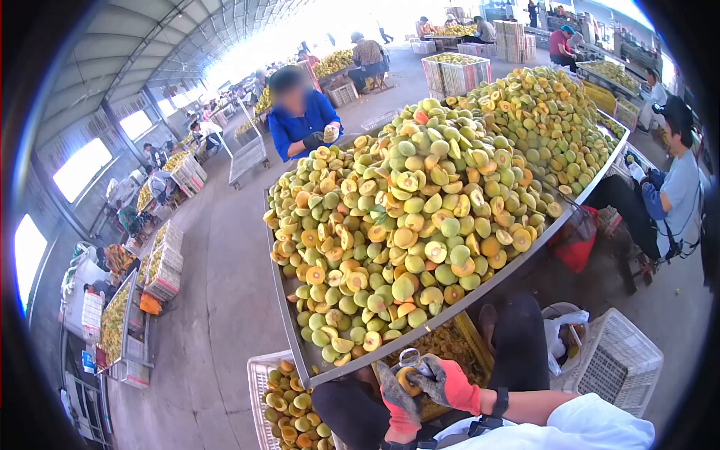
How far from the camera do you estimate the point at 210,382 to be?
98.1 cm

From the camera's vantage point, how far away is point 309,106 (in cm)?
123.1

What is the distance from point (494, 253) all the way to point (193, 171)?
146.28 inches

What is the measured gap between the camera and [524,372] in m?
0.338

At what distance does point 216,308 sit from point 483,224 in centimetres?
171.9

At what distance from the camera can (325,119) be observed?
1.289 meters

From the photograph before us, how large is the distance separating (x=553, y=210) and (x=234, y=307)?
184.3 centimetres

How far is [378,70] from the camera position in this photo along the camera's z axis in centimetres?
262.1

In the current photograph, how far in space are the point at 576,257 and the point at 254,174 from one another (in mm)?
2970

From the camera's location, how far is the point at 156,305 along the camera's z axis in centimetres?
142.3

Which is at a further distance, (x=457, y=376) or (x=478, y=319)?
(x=478, y=319)

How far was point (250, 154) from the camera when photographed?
2531 millimetres

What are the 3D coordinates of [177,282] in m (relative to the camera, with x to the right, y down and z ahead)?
(-1.840, 0.467, 1.622)

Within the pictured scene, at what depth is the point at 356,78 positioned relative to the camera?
278.3cm

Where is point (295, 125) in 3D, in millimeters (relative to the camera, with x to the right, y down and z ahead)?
(-444, -672, 1257)

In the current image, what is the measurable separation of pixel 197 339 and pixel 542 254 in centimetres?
220.8

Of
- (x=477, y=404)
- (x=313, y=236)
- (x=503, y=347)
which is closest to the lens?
(x=477, y=404)

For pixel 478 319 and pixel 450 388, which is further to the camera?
pixel 478 319

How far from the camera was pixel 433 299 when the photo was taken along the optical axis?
1.824 ft

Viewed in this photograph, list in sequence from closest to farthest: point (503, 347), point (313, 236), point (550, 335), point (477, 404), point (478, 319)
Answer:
1. point (477, 404)
2. point (503, 347)
3. point (550, 335)
4. point (313, 236)
5. point (478, 319)

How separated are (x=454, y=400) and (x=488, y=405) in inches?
2.55

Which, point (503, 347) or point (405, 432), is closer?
point (405, 432)

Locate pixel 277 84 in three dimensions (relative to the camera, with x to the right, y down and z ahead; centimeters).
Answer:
(-48.7, -81.4, 98.9)
